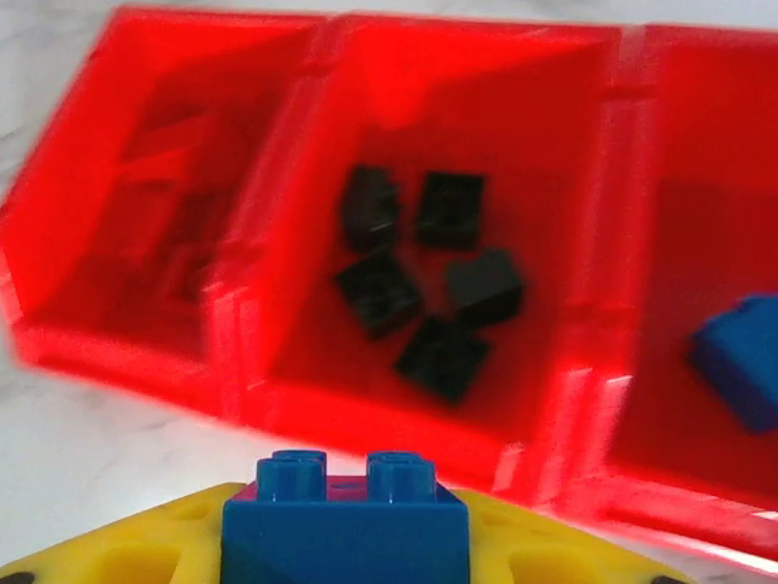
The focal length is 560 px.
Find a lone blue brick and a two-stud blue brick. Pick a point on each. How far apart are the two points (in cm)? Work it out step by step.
Lone blue brick: at (751, 360), depth ≈ 19.6 cm
Two-stud blue brick: at (345, 534), depth ≈ 6.6 cm
Offset in the image plane ≈ 14.5 cm
Depth offset = 19.6 - 6.6 = 13.0 cm
Distance = √(offset in the image plane² + depth offset²) = √(14.5² + 13.0²) = 19.5 cm
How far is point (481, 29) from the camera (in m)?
0.226
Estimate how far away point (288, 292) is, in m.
0.236
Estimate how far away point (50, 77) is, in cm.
39.3
